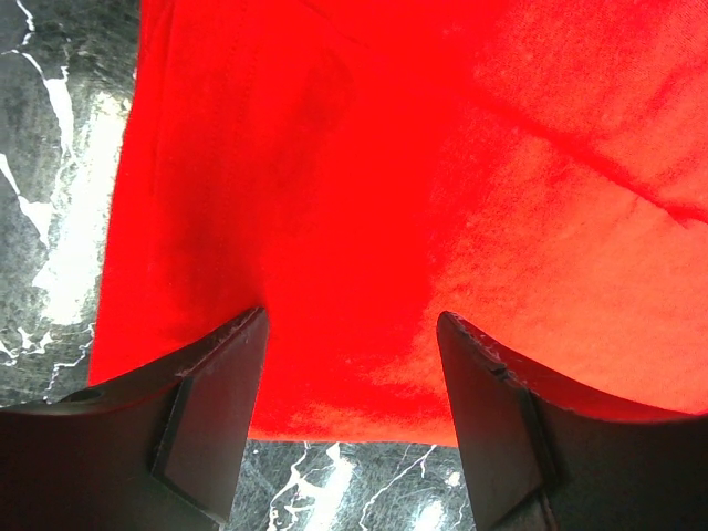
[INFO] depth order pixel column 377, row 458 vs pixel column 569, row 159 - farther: Pixel column 377, row 458.
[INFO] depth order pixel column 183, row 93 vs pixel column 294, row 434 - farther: Pixel column 294, row 434.
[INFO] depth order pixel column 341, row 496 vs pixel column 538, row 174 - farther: Pixel column 341, row 496.
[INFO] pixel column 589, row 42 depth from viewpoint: 0.15 meters.
